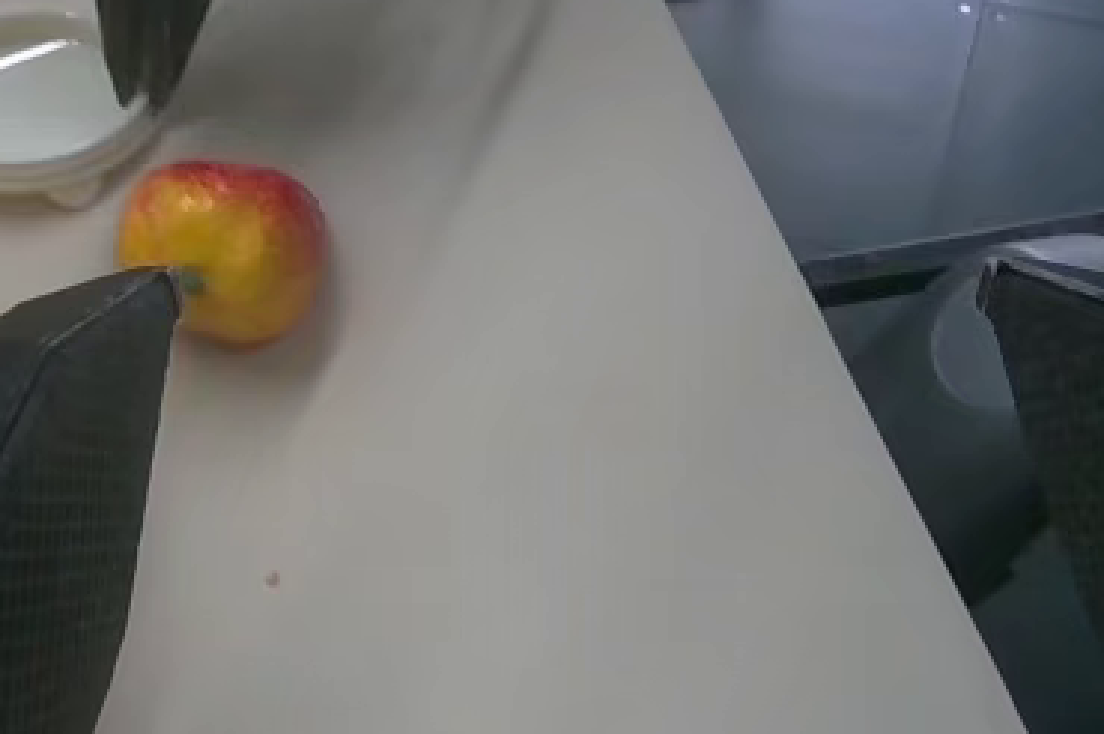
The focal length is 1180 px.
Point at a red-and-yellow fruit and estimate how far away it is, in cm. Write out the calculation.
Pixel: (240, 228)
Opposite edges: (121, 239), (322, 267)
Apparent size = √((322 - 121)² + (267 - 239)²) = 203 px
Actual size ≈ 5.4 cm
Distance from the camera = focal length × actual size / apparent size = 1180 × 5.4 / 203 = 31.4 cm
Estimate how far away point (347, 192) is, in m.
0.372
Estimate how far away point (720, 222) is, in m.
0.356
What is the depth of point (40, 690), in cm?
6.9
